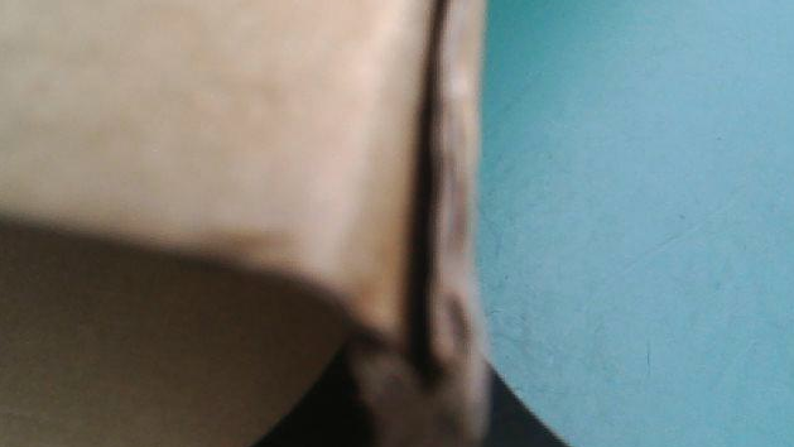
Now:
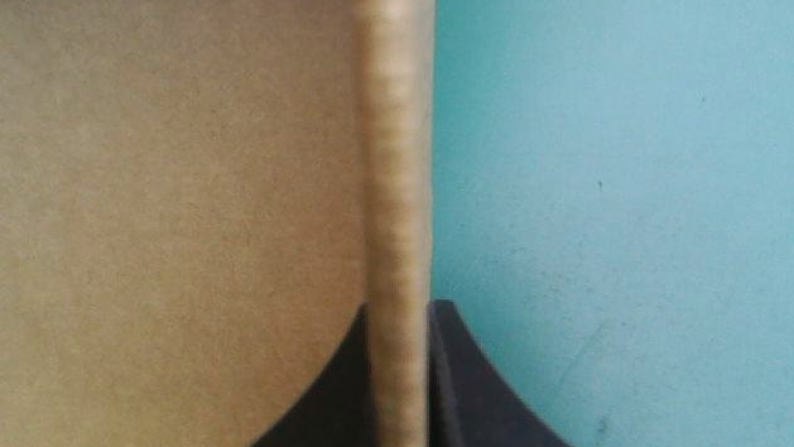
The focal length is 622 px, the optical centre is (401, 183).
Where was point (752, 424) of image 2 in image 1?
out of view
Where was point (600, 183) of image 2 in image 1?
out of view
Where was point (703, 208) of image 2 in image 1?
out of view
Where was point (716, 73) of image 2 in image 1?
out of view
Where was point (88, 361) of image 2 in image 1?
out of view
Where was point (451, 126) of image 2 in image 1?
out of view
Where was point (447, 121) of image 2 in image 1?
out of view
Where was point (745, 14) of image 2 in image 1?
out of view
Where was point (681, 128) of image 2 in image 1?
out of view
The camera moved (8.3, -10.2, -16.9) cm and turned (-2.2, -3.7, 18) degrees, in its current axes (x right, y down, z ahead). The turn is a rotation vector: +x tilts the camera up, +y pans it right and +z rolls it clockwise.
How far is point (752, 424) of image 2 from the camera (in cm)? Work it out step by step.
Same point in image 1: out of view, so can't triangulate
Depth by eye ≈ 33.5 cm
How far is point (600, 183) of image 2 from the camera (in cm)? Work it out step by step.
Same point in image 1: out of view, so can't triangulate
Depth by eye ≈ 39.7 cm
